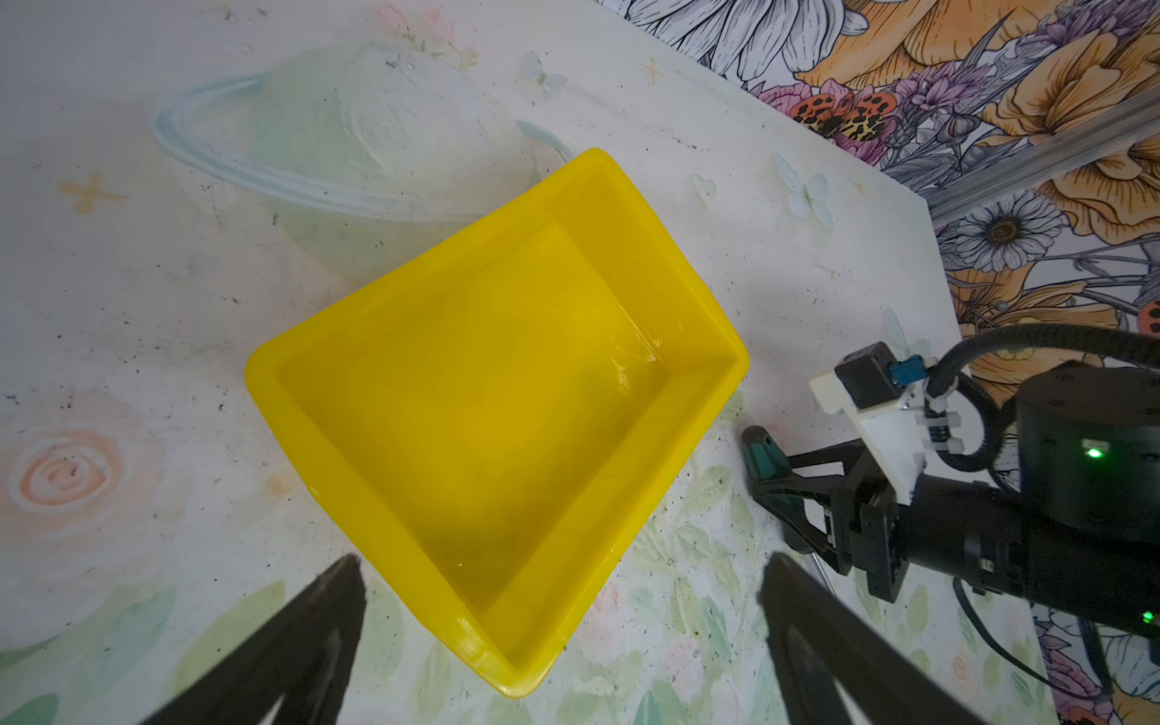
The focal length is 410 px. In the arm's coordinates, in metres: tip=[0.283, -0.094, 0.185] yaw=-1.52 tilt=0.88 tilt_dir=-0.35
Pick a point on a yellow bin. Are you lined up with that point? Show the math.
Yellow bin: at (502, 408)
Where the gripper would land if lowered vertically: (439, 532)
Gap right in the image ≈ 0.035 m
Gap up in the image ≈ 0.070 m
Image right, in the arm's axes = (cos(yaw), sin(yaw)) = (cos(-1.52), sin(-1.52)) = (0.051, -0.999)
Image up, in the arm's axes = (-sin(yaw), cos(yaw)) = (0.999, 0.051)
Move = gap right * image right + gap up * image up = 0.035 * (0.051, -0.999) + 0.070 * (0.999, 0.051) = (0.072, -0.031) m
Goal = tip + move = (0.283, -0.094) + (0.072, -0.031) = (0.355, -0.125) m
Distance to move = sqrt(0.072^2 + (-0.031)^2) = 0.078 m
Lined up (within 0.02 m)? 0.078 >= 0.02, so no
